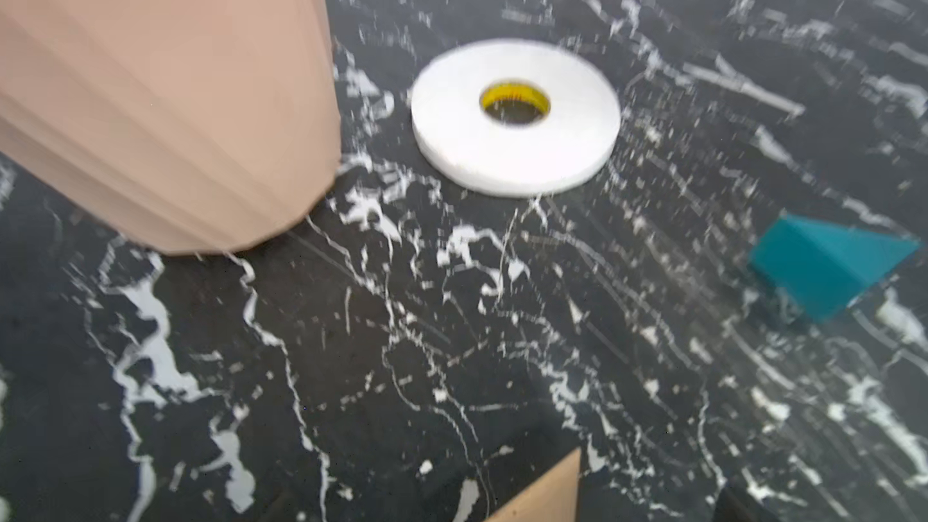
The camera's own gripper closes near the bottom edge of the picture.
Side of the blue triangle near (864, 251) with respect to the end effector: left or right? Right.
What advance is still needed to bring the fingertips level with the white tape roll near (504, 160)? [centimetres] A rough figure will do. 16 cm.
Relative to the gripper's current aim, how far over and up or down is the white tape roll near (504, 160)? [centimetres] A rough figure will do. Left: 0 cm, up: 3 cm.
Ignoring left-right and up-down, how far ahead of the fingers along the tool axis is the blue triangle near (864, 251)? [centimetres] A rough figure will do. 9 cm.
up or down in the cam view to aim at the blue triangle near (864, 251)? Up.
